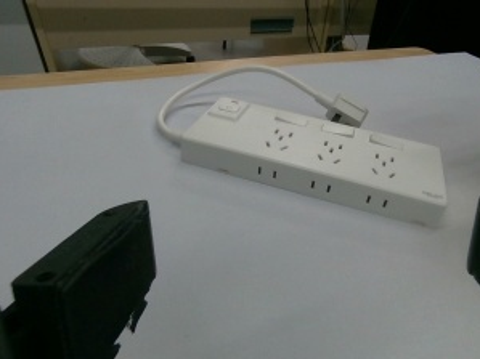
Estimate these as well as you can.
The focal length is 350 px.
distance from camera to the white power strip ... 274 mm
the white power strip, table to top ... 27 mm
